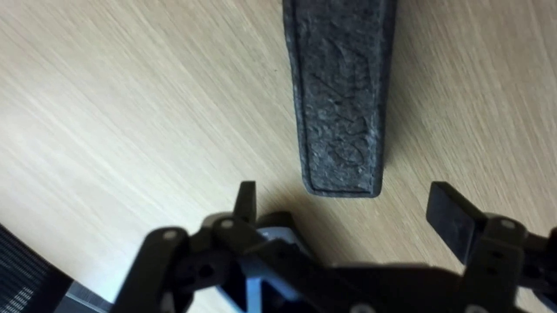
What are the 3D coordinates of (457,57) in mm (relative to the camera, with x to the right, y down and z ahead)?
(90, -51, 163)

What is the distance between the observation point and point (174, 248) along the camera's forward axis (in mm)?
100

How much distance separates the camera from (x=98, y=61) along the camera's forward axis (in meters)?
0.212

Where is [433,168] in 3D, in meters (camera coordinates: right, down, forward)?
(0.098, 0.007, 0.205)

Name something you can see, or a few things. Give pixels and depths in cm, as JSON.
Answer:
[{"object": "black eraser", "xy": [342, 95], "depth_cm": 15.8}]

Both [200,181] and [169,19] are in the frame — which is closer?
[169,19]

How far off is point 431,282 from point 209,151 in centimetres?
18.0

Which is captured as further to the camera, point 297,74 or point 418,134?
point 418,134

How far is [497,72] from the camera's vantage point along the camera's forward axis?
0.163 meters

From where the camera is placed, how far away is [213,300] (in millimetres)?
376

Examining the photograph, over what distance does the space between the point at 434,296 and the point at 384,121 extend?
98mm

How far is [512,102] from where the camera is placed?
0.170 m

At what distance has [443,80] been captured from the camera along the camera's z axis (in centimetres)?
17.1

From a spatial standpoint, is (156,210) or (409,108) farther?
(156,210)

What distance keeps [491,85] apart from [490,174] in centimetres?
6.0

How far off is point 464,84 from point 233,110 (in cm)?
13.6

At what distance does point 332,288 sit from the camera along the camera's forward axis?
76 mm

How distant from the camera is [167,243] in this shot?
102 mm
